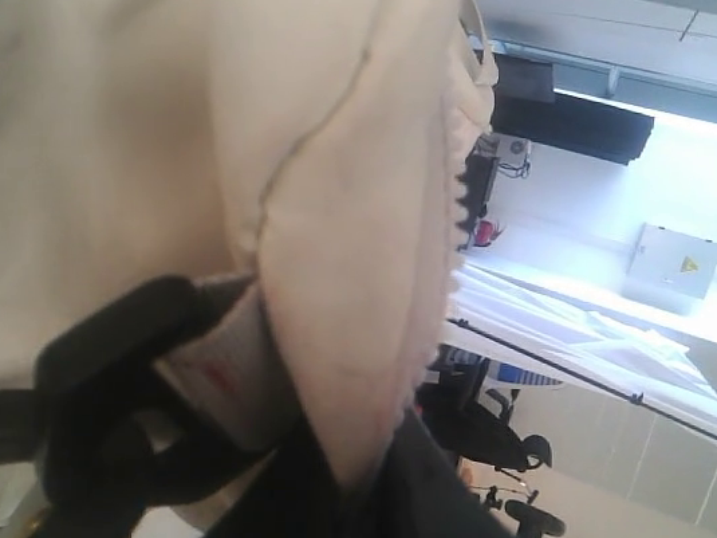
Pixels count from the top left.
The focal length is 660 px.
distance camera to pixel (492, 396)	320.7 cm.
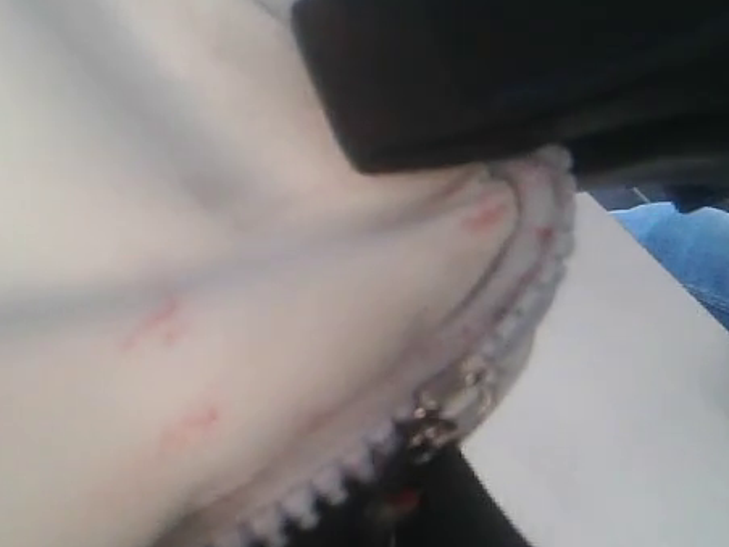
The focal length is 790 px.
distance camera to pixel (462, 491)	9.3 cm.
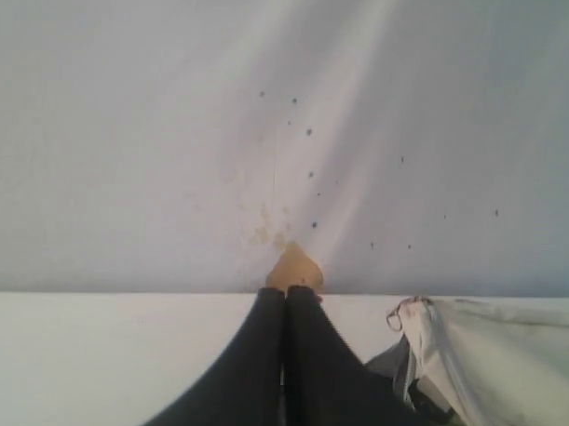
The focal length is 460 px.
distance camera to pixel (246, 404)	6.8 cm.
